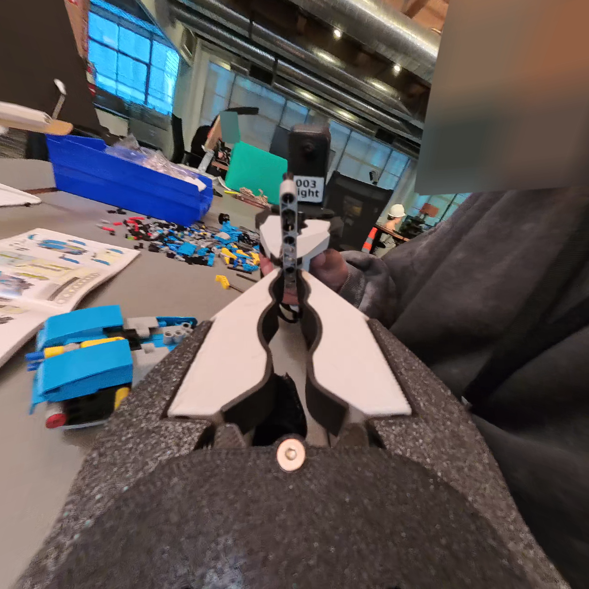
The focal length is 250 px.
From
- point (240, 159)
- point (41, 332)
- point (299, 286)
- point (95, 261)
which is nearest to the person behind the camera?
point (299, 286)

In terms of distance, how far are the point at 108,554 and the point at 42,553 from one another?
0.049 feet

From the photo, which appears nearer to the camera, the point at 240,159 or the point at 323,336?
the point at 323,336

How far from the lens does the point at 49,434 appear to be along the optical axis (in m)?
0.155

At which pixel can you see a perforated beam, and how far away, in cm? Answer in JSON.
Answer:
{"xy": [289, 236], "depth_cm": 12.0}

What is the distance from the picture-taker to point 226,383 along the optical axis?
0.231 ft

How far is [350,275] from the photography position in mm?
329

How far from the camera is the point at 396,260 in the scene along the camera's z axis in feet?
1.225

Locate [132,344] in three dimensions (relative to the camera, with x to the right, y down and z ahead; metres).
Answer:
(-0.116, 0.036, 0.177)

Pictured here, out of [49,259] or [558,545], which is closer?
[558,545]

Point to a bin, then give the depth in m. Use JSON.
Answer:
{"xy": [127, 181], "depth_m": 0.515}

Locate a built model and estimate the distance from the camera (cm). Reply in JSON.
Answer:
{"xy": [86, 360], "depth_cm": 14.7}

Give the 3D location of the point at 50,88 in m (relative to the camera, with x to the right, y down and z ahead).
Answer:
(-0.389, -0.328, 0.394)

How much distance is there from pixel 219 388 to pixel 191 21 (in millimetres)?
7134

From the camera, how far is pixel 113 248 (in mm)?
374

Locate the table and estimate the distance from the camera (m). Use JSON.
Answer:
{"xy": [165, 286], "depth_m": 0.341}

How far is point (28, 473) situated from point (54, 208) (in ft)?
1.542

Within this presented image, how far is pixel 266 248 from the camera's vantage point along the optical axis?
7.55 inches

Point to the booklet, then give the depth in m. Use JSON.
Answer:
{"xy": [48, 271], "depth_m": 0.267}

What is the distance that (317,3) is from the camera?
108.72 inches

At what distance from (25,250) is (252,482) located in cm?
40.6

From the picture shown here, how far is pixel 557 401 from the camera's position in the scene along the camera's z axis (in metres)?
0.158
